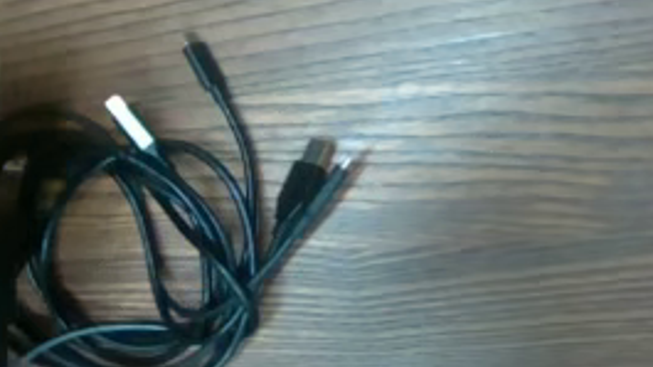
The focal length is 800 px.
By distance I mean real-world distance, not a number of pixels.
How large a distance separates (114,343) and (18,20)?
0.549ft

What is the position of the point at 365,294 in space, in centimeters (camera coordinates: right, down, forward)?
(1.8, 5.1, 37.1)

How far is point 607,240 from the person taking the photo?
35.1 cm

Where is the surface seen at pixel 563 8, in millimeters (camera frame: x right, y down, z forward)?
(101, -75, 346)

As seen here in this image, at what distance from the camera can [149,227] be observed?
15.15 inches

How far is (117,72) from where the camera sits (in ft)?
1.26

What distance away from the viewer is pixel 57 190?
393 millimetres

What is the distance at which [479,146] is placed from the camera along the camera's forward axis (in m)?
0.36

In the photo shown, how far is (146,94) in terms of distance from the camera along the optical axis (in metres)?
0.38

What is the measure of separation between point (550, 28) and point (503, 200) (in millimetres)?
77

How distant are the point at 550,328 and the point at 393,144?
0.352 feet

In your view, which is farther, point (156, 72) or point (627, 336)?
point (156, 72)

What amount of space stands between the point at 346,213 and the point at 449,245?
1.92 inches

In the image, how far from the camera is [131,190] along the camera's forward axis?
385 millimetres

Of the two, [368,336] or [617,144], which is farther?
[368,336]

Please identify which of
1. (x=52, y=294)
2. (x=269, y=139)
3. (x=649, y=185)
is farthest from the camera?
(x=52, y=294)

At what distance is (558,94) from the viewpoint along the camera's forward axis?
0.35 m

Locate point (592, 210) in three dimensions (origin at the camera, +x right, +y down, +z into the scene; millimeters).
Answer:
(115, 12, 351)

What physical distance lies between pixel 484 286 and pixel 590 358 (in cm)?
5.5

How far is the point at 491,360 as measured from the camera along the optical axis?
0.36 m

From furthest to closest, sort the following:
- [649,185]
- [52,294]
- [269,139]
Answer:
[52,294]
[269,139]
[649,185]

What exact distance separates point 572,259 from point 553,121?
0.200 ft

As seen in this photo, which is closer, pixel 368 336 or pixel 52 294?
pixel 368 336
